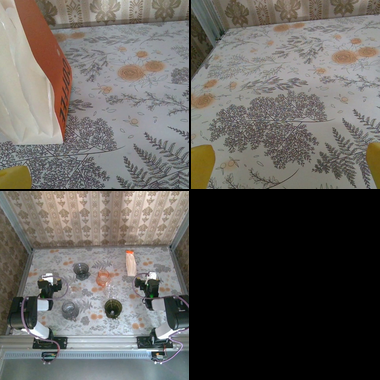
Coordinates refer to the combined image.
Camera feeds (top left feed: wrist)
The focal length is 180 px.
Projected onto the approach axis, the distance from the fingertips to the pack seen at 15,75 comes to 0.08 metres.
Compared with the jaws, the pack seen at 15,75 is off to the left.
